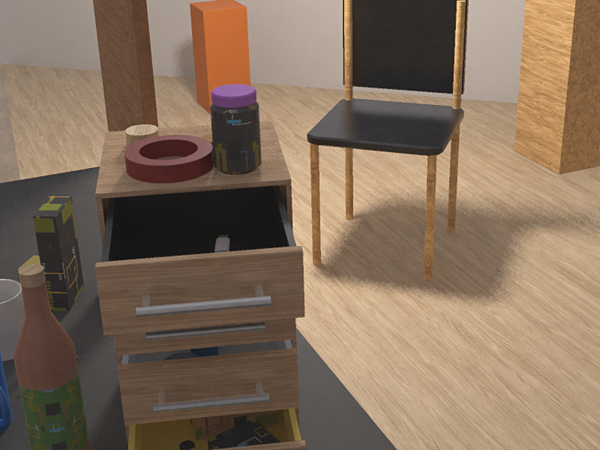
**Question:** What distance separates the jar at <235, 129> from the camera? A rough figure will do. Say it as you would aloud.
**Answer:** One hundred seventeen centimetres

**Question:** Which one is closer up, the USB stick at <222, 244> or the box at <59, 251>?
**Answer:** The USB stick

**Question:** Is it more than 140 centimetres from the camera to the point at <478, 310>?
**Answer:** Yes

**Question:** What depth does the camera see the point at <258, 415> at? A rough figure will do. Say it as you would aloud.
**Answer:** One hundred thirty-two centimetres

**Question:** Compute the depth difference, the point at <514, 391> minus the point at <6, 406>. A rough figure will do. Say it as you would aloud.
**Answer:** One hundred nineteen centimetres

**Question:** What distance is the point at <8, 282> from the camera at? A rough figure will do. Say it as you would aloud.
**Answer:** One hundred fifty-six centimetres

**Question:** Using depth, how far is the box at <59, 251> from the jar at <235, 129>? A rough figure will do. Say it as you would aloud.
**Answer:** Fifty-eight centimetres

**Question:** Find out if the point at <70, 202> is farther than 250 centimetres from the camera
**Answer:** No

